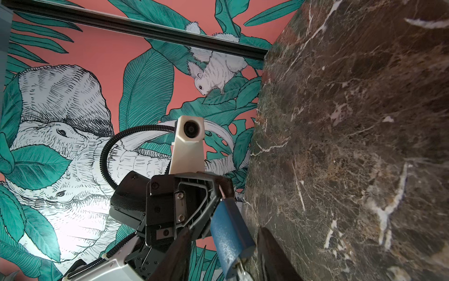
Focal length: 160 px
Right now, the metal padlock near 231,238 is 0.8 cm from the gripper tips.
